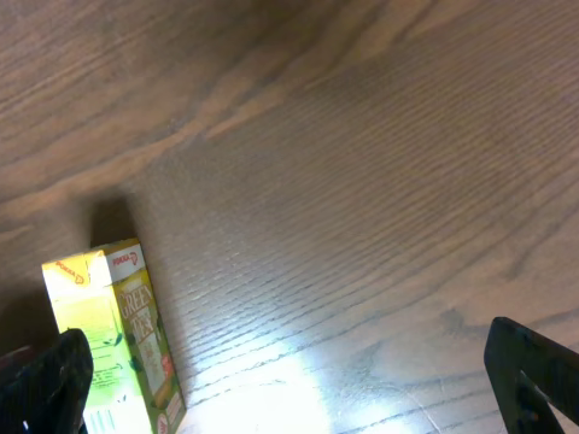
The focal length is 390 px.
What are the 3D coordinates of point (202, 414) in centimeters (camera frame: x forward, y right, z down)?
(28.0, -6.3, 14.2)

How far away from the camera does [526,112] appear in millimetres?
266

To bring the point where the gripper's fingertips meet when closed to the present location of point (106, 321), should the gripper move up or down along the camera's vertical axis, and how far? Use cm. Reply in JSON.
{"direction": "down", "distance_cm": 2.5}

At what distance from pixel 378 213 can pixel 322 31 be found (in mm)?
129

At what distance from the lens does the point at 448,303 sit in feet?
0.900

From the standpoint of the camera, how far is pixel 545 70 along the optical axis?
0.866ft

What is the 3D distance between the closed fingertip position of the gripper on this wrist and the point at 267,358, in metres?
0.195

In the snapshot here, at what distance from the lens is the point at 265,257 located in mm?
273

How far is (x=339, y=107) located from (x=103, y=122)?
0.538 ft

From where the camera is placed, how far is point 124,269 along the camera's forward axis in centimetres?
24.0

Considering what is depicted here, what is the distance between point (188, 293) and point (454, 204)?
0.636ft

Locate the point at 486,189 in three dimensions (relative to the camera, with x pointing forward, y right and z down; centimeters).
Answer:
(26.9, 13.4, -1.9)

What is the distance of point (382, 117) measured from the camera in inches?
10.49

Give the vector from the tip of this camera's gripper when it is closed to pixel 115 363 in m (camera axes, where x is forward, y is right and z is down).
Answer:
(0.126, -0.097, 0.049)

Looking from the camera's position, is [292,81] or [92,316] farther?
[292,81]

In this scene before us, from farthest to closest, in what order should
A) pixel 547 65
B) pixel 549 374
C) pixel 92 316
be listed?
pixel 547 65 → pixel 92 316 → pixel 549 374

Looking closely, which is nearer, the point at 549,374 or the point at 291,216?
the point at 549,374

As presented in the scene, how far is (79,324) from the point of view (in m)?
0.220

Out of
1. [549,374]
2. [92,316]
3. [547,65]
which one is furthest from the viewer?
[547,65]

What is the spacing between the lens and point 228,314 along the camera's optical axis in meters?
0.275

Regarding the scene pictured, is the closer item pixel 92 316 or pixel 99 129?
pixel 92 316

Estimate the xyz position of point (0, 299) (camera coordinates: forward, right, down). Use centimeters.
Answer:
(27.6, -20.9, 6.0)

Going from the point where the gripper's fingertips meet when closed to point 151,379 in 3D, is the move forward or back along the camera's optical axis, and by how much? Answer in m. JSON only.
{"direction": "forward", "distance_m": 0.143}

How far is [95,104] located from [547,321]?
0.349 m

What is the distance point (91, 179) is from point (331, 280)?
0.599 feet

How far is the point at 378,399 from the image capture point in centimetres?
27.9

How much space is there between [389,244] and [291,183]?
0.079 metres
